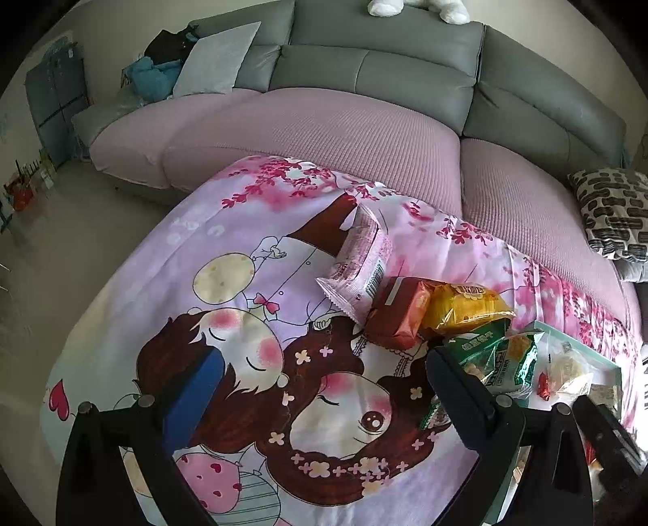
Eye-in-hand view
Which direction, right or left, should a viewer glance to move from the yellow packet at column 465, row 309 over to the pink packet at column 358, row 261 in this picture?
left
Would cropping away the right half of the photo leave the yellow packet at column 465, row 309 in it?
no
